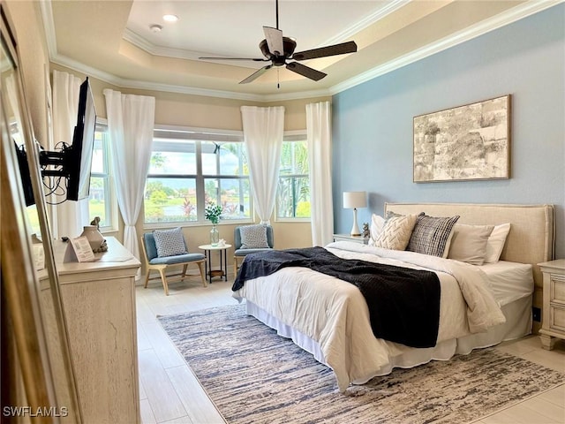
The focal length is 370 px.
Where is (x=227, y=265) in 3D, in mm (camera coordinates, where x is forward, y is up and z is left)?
(6152, -895, 925)

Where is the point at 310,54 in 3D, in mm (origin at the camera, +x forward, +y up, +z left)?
(3090, 1326, -234)

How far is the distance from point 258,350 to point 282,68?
4.04m

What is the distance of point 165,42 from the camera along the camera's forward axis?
4707 millimetres

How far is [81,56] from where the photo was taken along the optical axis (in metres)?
4.32

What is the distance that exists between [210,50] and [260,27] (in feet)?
3.38

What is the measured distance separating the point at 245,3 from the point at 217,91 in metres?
2.35

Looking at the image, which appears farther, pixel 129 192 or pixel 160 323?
pixel 129 192

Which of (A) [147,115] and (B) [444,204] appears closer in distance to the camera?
(B) [444,204]

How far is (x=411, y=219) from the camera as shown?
3.86 meters

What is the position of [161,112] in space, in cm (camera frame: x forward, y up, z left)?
(564, 153, 186)

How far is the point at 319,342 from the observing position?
255 centimetres

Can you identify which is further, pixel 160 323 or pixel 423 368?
pixel 160 323

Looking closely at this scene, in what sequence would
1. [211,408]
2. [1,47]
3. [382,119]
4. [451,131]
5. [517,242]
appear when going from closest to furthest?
[1,47] < [211,408] < [517,242] < [451,131] < [382,119]

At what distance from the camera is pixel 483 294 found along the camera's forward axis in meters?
2.78

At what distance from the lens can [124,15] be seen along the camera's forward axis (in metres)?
3.37

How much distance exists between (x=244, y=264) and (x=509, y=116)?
3.00 metres

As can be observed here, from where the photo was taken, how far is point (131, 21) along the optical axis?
13.4ft

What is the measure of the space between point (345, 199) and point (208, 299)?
232cm

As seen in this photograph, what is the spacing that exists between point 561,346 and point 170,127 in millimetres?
5416

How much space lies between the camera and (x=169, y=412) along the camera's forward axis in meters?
2.25

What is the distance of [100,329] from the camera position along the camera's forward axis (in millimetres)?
1789

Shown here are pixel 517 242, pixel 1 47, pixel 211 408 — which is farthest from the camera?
pixel 517 242
